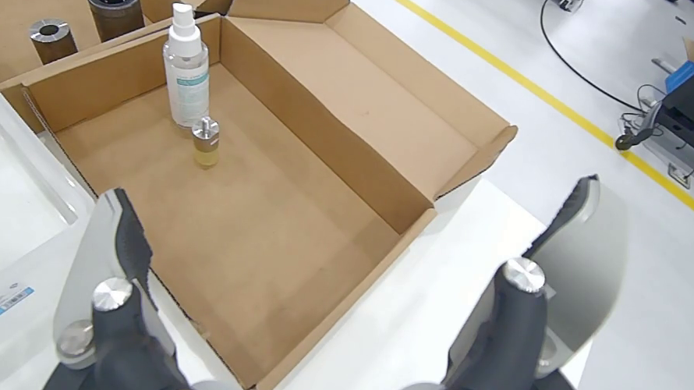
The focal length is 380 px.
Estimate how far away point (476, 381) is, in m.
0.067
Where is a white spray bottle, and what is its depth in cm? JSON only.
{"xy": [185, 65], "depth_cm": 34.2}
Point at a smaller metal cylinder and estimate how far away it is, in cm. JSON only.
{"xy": [52, 40], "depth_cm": 37.1}
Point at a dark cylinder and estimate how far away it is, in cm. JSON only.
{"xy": [115, 8], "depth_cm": 39.0}
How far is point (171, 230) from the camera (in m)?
0.344
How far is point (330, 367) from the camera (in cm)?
31.8
